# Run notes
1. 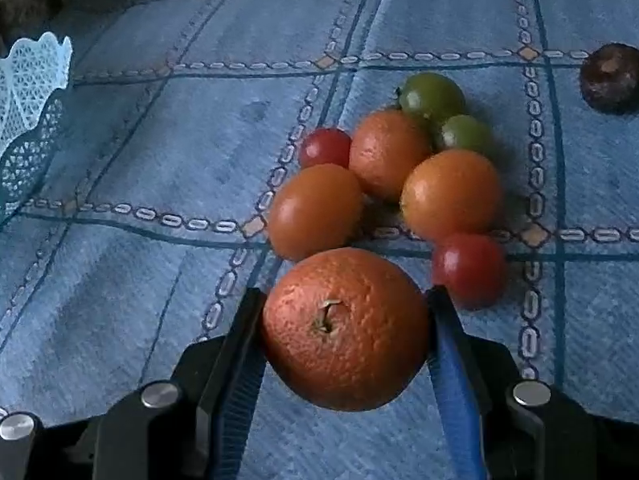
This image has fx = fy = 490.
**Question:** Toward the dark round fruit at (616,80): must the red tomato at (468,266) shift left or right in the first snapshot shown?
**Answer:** right

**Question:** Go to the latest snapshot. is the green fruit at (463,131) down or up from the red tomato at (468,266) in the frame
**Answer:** up

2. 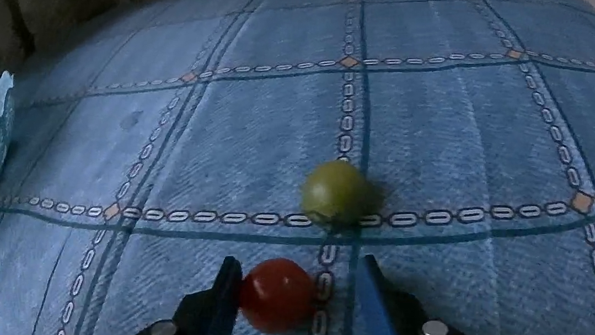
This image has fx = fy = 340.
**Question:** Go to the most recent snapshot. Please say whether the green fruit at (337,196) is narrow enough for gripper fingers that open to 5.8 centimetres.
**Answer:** Yes

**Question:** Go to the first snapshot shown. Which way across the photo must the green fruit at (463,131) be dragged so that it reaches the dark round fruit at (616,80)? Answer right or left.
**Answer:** right

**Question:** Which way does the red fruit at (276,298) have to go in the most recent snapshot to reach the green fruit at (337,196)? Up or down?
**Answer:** up

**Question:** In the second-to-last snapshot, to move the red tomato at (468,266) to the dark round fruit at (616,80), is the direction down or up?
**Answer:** up

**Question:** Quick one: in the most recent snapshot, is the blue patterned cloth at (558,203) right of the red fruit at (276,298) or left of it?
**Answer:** right

